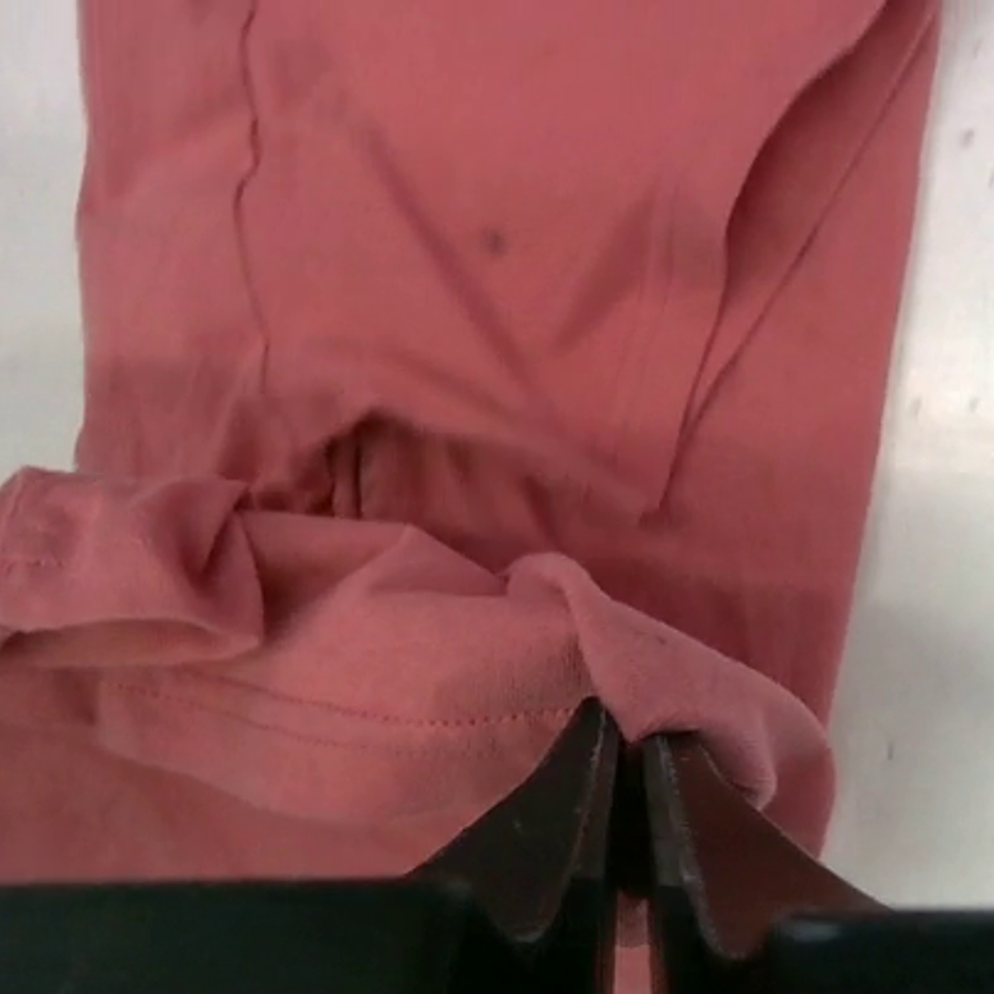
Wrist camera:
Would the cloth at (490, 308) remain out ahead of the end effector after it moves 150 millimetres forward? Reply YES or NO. NO
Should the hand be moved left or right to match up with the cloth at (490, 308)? The answer is left.
